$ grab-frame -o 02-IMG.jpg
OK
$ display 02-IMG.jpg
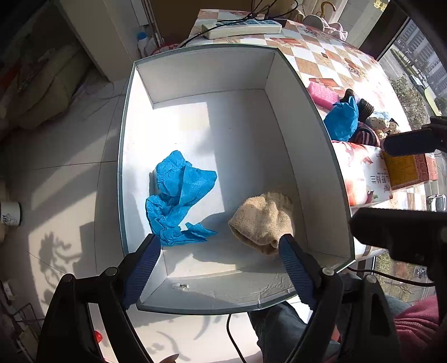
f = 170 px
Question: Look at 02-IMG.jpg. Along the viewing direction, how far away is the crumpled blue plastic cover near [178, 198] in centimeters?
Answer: 18.8 centimetres

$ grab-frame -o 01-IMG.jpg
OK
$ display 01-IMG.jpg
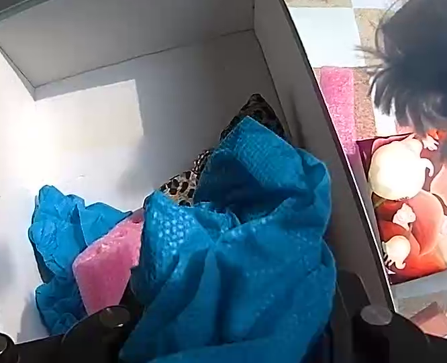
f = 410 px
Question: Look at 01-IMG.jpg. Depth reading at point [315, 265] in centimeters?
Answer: 8.2 centimetres

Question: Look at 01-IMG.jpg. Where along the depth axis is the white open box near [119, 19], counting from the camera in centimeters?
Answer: 28.0 centimetres

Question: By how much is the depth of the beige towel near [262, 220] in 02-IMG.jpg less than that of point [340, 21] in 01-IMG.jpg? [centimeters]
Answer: 15.8 centimetres

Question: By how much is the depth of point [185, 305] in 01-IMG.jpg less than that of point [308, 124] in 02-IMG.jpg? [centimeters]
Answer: 9.7 centimetres

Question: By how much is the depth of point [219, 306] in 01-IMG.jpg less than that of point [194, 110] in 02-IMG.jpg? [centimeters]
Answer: 18.0 centimetres

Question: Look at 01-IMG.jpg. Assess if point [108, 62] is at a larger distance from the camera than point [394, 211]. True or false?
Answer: true

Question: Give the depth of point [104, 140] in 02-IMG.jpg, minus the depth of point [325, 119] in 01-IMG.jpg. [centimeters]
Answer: 62.4 centimetres

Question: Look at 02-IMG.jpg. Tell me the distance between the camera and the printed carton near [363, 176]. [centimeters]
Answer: 17.1 centimetres

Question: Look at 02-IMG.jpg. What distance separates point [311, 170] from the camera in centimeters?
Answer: 18.4 centimetres

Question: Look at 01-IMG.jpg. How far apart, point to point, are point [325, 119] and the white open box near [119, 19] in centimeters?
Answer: 17.1 centimetres

